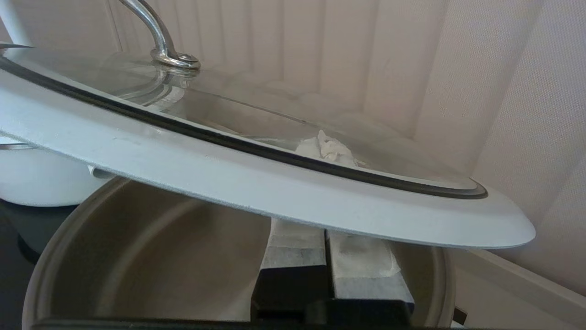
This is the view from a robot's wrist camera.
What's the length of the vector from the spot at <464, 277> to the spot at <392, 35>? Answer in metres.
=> Around 0.288 m.
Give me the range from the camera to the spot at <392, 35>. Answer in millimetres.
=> That's 326 mm.
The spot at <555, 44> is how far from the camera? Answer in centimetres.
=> Depth: 23.9 cm.
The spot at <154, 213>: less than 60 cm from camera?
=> yes
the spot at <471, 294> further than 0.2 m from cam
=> yes
